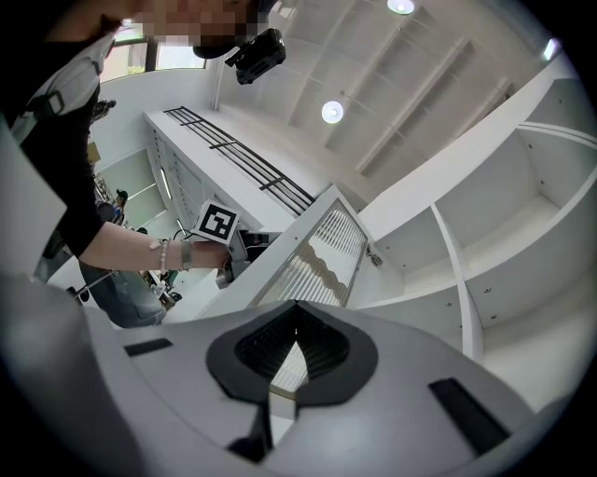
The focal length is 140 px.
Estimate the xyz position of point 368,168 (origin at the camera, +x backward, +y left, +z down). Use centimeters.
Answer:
(-383.8, -215.7, -198.1)

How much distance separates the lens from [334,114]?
266.8cm

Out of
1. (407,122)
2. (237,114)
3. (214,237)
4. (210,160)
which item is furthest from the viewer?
(237,114)

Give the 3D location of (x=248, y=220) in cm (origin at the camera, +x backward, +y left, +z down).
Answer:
(-190.7, 70.7, -17.0)

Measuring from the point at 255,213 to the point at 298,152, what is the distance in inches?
110.14

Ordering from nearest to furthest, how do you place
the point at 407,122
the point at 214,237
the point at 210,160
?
the point at 214,237, the point at 210,160, the point at 407,122

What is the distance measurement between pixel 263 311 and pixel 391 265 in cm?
62.5

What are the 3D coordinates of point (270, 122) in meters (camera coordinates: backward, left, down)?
(-3.413, 0.832, -3.190)

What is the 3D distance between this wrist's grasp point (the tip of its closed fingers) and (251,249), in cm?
19.4

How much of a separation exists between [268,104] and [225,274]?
4709mm

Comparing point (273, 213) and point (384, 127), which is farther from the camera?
point (384, 127)

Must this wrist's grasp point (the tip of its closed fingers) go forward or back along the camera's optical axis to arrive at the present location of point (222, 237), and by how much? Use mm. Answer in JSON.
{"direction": "forward", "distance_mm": 122}

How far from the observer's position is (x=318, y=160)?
3713mm

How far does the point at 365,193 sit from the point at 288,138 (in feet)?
9.061

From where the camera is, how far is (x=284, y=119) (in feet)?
11.105

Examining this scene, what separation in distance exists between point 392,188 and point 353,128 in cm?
298.3

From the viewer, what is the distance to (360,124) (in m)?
3.191

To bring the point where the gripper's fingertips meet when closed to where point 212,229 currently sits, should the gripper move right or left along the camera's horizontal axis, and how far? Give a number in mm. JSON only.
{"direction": "left", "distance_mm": 146}

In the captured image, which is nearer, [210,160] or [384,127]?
[210,160]

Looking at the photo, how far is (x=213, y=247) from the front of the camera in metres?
0.252

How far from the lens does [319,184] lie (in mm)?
3543

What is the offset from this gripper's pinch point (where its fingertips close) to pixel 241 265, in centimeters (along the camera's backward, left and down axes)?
(-15.2, 10.5, 1.1)

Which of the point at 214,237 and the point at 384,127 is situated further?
the point at 384,127

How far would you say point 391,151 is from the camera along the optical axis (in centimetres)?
319.9

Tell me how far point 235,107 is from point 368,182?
4.572m

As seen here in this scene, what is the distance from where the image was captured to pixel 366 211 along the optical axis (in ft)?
6.651

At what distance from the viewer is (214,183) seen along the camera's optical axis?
1.820 m
